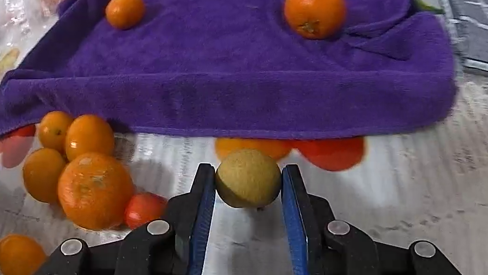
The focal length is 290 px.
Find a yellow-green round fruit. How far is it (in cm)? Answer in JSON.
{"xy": [249, 178], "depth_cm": 11.0}
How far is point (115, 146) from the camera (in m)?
0.173
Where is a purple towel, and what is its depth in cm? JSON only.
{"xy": [243, 56], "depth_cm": 20.4}
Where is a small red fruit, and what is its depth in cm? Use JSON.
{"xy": [144, 209], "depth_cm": 12.0}
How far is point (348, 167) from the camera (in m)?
0.138
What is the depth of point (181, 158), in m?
0.160
